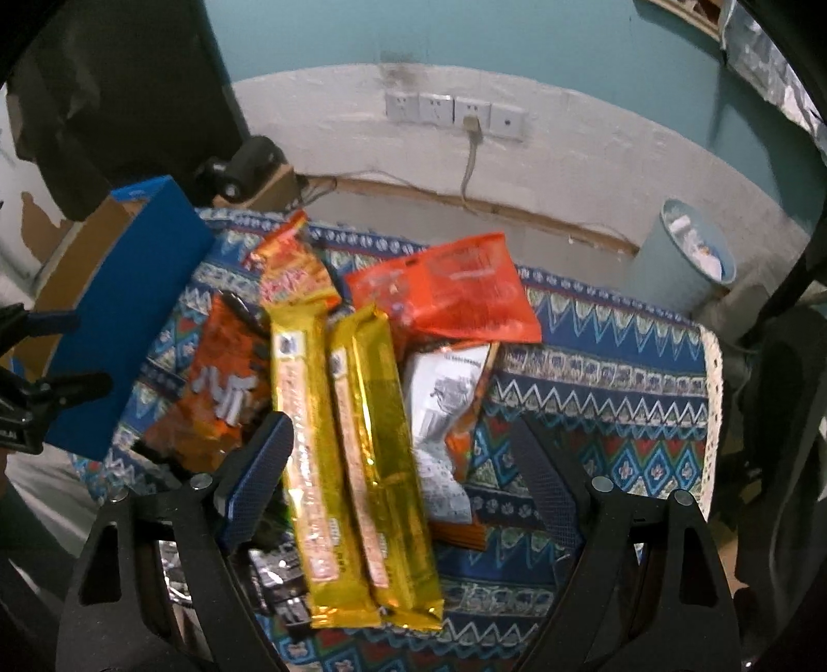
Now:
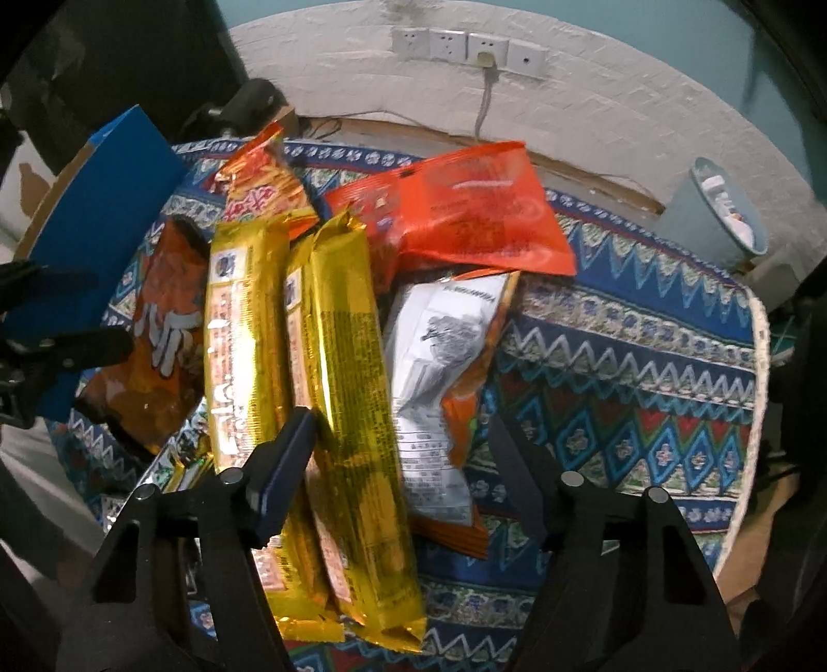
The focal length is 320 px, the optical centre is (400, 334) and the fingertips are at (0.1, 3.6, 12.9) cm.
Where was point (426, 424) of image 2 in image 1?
[436, 454]
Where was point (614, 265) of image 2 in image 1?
[577, 326]
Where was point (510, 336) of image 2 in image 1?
[494, 388]
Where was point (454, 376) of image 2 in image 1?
[454, 420]
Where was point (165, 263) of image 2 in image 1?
[220, 334]
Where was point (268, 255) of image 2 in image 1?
[318, 338]
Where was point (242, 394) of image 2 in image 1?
[308, 439]
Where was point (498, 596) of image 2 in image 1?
[498, 589]
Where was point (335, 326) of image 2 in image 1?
[373, 390]
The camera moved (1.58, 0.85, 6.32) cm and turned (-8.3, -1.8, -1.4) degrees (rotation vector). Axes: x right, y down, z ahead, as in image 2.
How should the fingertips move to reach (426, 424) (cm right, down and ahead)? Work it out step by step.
Match in image 1: (436, 454)
Lens distortion: too large to triangulate
Estimated depth ≈ 13.2 cm
Right of the camera = (x − centre x) × depth ÷ focal length = (426 − 400) × 13.2 ÷ 320 = 1.1 cm
Down from the camera = (y − centre y) × depth ÷ focal length = (424 − 334) × 13.2 ÷ 320 = 3.7 cm
Offset = (right, down, depth) − fingertips = (1.1, 3.7, 13.2) − (0.1, 3.6, 12.9) = (1.0, 0.1, 0.3) cm
Would the fingertips close on that exact spot? yes
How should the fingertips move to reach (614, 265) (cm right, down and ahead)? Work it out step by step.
Match in image 1: (577, 326)
Lens distortion: too large to triangulate
Estimated depth ≈ 18.6 cm
Right of the camera ≈ 15.2 cm
Down from the camera ≈ -4.9 cm
Offset = (right, down, depth) − fingertips = (15.2, -4.9, 18.6) − (0.1, 3.6, 12.9) = (15.1, -8.5, 5.7) cm
Would the fingertips close on that exact spot? no
